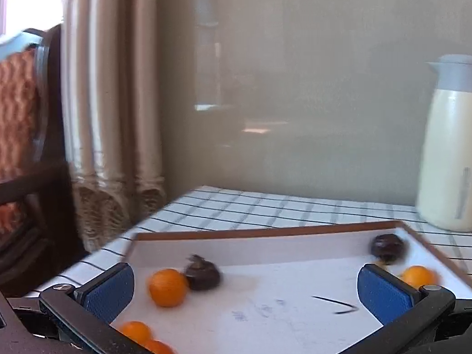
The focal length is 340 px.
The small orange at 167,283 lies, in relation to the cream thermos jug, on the left side of it in the image.
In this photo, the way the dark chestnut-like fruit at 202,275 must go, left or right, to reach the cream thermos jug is right.
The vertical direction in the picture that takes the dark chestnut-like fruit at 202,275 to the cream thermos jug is up.
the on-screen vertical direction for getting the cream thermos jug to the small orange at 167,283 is down
